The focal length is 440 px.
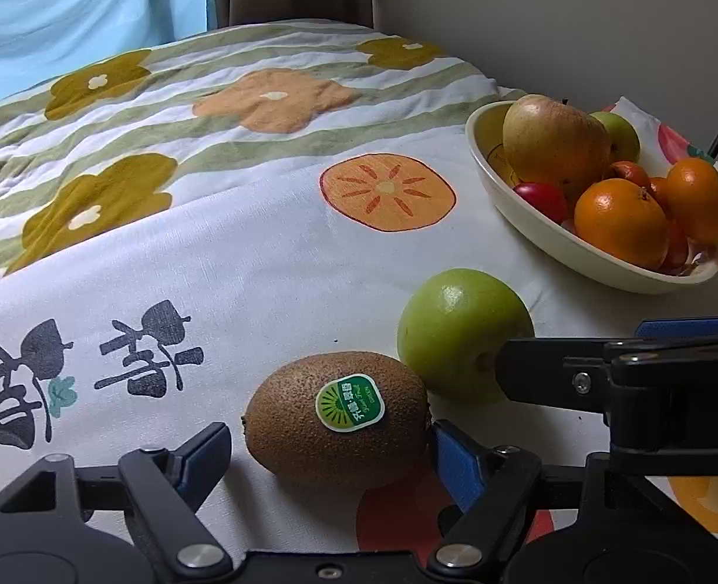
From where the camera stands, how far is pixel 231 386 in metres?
0.18

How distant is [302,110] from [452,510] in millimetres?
713

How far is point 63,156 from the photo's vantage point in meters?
0.63

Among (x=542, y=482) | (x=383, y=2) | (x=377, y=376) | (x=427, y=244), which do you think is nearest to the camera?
(x=542, y=482)

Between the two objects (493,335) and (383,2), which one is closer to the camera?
(493,335)

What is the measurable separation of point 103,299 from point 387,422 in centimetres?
16.1

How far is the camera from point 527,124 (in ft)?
0.80

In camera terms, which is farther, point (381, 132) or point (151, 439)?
point (381, 132)

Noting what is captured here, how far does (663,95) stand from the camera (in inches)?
26.97

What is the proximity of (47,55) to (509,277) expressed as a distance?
146.2 cm

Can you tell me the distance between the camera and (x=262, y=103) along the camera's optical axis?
0.72 m

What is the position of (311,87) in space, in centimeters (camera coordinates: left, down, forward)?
(8.6, -40.1, 78.6)

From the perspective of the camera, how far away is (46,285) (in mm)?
204

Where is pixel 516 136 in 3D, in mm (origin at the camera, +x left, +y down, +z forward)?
(-100, -100, 253)

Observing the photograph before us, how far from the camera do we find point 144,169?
57.3 cm

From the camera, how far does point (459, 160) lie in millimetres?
305

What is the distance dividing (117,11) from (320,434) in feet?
4.92

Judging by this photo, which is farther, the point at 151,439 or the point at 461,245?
the point at 461,245

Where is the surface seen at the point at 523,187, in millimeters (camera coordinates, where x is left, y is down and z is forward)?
(-98, -64, 244)

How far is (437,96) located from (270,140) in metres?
0.35

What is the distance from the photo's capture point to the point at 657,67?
2.182ft

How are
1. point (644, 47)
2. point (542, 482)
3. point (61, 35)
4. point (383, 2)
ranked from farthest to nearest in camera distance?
point (383, 2) > point (61, 35) > point (644, 47) > point (542, 482)

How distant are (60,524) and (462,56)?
52.04 inches
